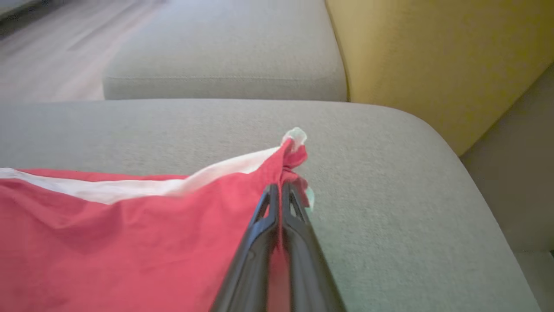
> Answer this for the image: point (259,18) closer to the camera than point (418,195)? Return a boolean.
false
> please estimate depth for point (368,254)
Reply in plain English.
18.8 centimeters, roughly.
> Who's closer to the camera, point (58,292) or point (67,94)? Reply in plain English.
Point (58,292), by the look of it.
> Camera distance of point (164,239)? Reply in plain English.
Maybe 16.9 centimeters.
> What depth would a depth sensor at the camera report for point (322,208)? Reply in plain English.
The depth is 21.6 centimeters.
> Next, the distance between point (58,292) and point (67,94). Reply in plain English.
About 143.1 centimeters.
